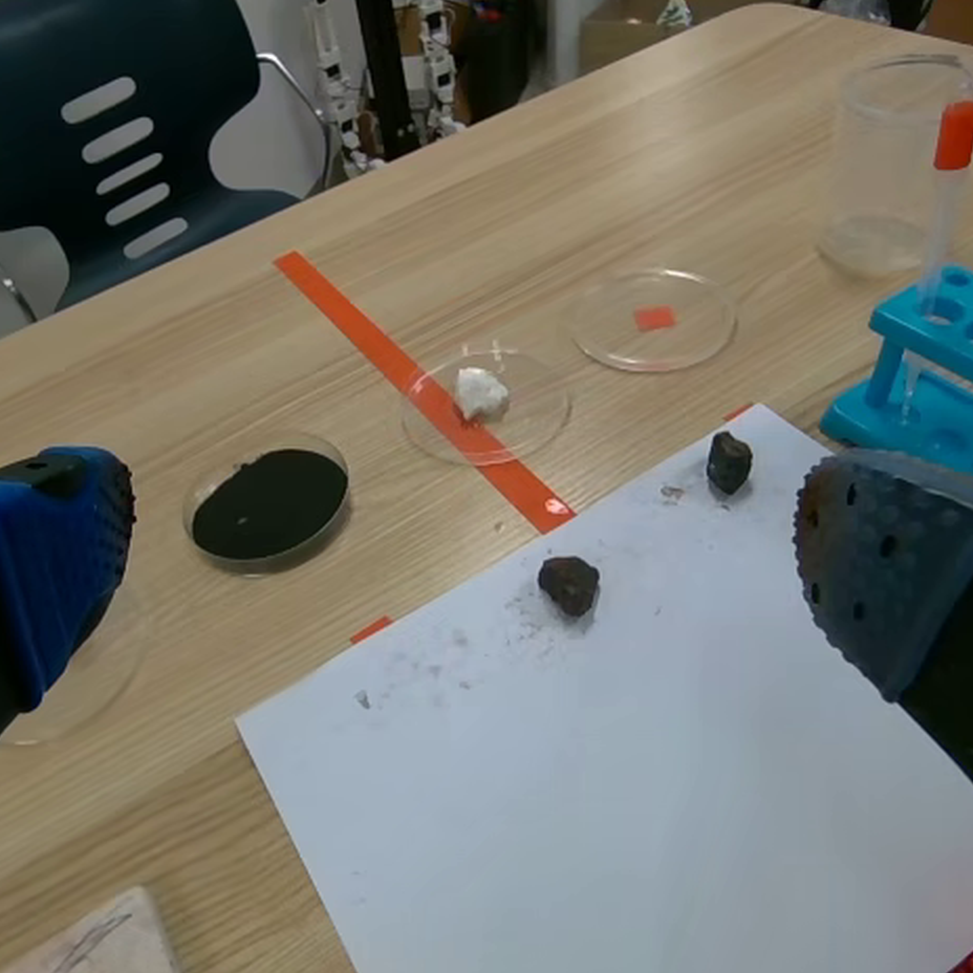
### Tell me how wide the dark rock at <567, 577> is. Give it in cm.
Approx. 2.5cm.

